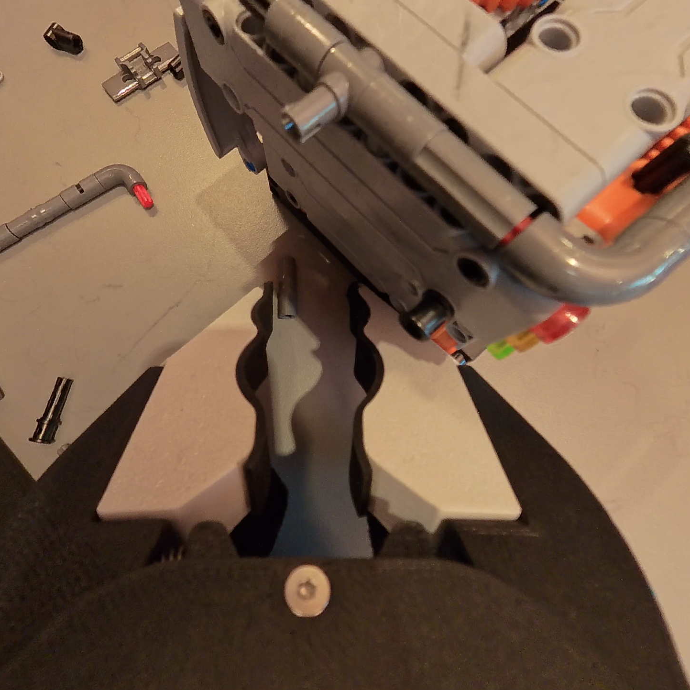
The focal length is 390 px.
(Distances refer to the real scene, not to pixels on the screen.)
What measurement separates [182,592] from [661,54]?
9.6 centimetres

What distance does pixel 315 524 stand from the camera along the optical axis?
0.139m

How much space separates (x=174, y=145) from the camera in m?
0.162

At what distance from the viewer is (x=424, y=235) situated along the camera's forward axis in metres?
0.068

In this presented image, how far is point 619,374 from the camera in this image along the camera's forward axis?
15.6cm

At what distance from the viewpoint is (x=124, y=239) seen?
0.501ft

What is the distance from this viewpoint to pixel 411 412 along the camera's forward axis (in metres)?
0.083

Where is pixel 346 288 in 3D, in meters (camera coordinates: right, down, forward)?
(0.000, -0.024, 0.156)

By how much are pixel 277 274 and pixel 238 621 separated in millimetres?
126

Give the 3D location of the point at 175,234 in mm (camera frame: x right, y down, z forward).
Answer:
(-72, -48, 155)

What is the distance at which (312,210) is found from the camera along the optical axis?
0.113 metres

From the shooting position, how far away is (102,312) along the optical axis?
5.77 inches

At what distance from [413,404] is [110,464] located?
6.0 cm

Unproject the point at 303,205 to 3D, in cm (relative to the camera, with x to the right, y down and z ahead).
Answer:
(-1.4, -4.4, 11.7)

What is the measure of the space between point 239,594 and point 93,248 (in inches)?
6.11

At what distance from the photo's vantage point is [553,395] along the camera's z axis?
0.153 metres

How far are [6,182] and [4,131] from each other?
28 mm

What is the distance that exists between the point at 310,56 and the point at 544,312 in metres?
0.053
